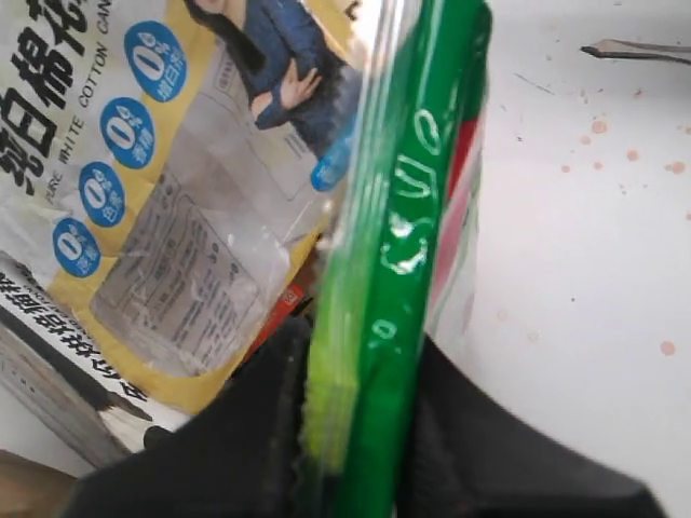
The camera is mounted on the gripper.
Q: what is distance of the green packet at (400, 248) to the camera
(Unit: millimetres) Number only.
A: 87
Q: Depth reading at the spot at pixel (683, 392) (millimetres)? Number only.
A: 330
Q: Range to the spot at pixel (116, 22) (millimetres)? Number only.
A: 208
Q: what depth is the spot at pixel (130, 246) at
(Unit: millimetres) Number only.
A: 269
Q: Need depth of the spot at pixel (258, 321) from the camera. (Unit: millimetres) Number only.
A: 255
